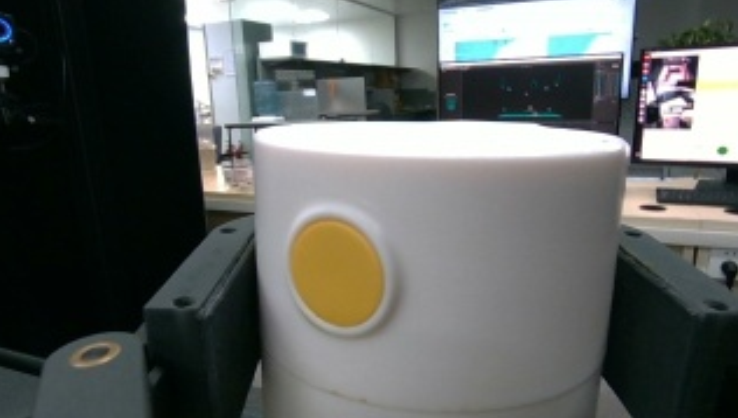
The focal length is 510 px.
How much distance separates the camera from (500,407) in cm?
6.4

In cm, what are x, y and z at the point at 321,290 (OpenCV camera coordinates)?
(-0.6, 1.0, 6.5)

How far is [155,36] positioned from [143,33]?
0.026 meters

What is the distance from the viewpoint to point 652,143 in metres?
1.401

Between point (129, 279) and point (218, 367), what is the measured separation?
1309 millimetres

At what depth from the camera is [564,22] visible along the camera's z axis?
4.139 m

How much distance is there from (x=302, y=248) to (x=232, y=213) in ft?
5.380

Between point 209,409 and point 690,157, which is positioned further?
point 690,157

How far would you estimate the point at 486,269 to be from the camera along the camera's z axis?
6.0 cm

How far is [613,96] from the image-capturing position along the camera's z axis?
4.932 feet

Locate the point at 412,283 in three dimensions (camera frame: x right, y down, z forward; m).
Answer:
(0.005, 0.009, 0.061)

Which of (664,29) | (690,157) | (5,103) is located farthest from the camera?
(664,29)

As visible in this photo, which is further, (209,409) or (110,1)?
(110,1)

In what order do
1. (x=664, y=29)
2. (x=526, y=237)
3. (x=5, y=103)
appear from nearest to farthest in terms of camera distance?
(x=526, y=237), (x=5, y=103), (x=664, y=29)

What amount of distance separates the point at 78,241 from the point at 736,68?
169.7cm

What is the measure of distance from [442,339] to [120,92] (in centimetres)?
126.4

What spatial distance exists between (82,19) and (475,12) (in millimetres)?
3779

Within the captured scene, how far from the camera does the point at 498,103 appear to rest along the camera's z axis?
5.417 feet

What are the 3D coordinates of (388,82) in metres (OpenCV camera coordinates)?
(0.224, -1.414, 5.717)

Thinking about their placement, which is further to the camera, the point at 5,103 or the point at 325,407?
the point at 5,103

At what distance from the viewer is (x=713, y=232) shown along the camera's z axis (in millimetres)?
1074

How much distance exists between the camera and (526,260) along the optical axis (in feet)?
0.201

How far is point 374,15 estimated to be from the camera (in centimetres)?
555.0
